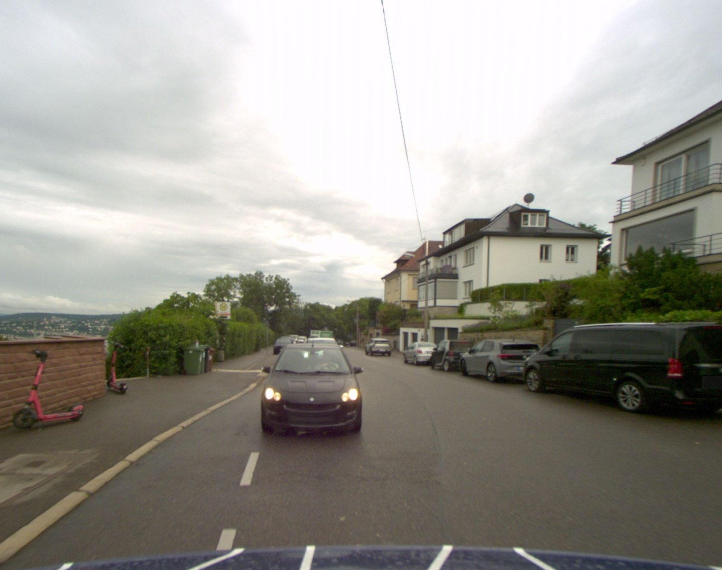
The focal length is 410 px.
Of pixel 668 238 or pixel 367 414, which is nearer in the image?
pixel 367 414

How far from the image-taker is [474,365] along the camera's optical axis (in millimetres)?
16289

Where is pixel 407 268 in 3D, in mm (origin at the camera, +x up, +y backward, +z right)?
(2233, -64100, 6564)

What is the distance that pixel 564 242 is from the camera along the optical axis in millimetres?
40986

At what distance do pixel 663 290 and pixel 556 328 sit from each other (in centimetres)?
485

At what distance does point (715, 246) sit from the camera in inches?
723

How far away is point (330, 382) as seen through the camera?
664 centimetres

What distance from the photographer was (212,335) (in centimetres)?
1880

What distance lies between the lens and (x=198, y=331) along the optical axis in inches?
607

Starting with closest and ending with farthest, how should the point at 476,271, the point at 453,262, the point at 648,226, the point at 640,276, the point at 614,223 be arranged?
the point at 640,276, the point at 648,226, the point at 614,223, the point at 476,271, the point at 453,262

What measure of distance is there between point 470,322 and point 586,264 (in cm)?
1809

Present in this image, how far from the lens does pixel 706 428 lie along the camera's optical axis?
8.19 metres

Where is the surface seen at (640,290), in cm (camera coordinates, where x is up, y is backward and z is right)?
(-36, -1681, 1032)

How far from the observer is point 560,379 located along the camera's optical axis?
35.9 ft

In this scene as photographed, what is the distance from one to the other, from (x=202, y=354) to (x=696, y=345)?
13.4 m

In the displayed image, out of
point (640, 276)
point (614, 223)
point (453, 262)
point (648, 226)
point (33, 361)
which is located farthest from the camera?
point (453, 262)

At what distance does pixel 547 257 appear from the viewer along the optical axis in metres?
42.1

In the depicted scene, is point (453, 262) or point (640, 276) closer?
point (640, 276)

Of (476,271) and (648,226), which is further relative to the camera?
(476,271)

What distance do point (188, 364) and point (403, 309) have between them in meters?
40.8

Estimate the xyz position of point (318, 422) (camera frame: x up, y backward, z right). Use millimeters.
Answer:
(-2201, -6199, -709)

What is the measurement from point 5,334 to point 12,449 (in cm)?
5165

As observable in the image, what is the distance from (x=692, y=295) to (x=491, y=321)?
15458 mm
